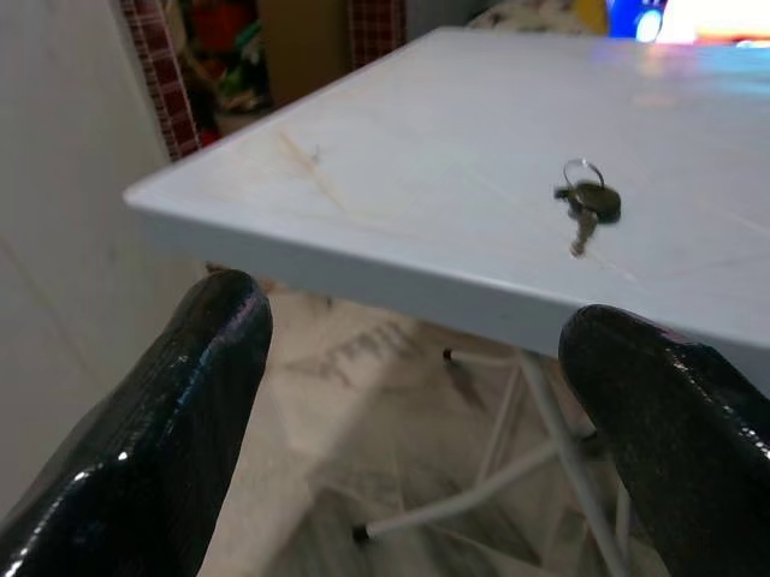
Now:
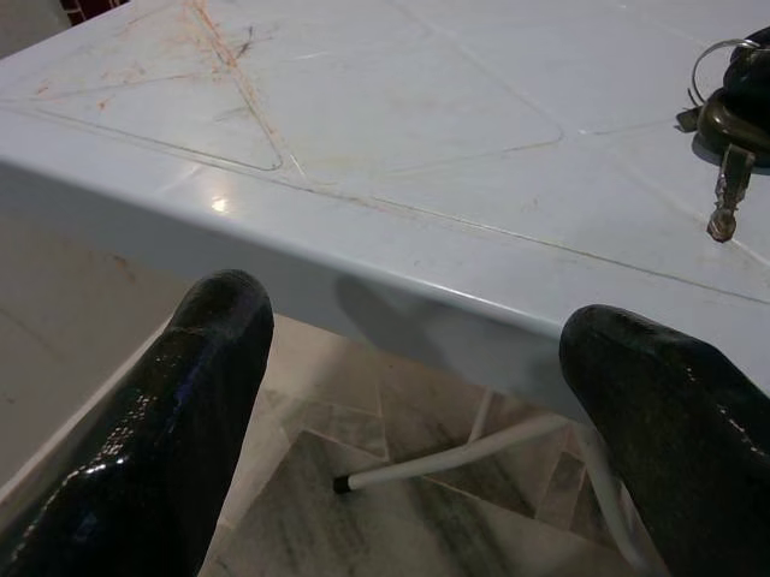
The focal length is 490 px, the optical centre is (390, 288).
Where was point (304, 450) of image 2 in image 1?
[326, 503]
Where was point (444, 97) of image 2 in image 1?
[436, 183]
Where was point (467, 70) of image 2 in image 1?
[451, 168]
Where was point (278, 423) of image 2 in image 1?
[302, 479]
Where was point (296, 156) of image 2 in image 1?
[353, 212]
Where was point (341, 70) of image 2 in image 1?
[375, 169]
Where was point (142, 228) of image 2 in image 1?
[266, 250]
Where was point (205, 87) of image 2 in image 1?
[294, 179]
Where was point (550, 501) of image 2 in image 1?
[555, 552]
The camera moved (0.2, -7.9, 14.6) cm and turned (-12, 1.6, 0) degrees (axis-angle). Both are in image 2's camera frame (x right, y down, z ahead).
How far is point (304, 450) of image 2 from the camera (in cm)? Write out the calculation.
Match in image 1: (326, 503)
Lens distortion: small
Without the rotation = (326, 503) rotated by (12, -1.6, 0) degrees = (317, 390)
Shift in y = 390 - 450 = -60 px
Pixels from centre = 390 - 288 = 102 px
Depth = (focal length · move down - pixels from centre · move ahead) / shift = (490 · (-7.9) - 102 · 14.6) / (-60) = (-3871 - 1489.2) / (-60) = -5360.2 / (-60) = 89.3 cm
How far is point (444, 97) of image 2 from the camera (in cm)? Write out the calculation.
Match in image 1: (436, 183)
Lens distortion: small
Without the rotation = (436, 183) rotated by (12, -1.6, 0) degrees = (425, 69)
Shift in y = 69 - 97 = -28 px
Pixels from centre = 69 - 288 = -219 px
Depth = (focal length · move down - pixels from centre · move ahead) / shift = (490 · (-7.9) - (-219) · 14.6) / (-28) = (-3871 - (-3197.4)) / (-28) = -673.6 / (-28) = 24.1 cm
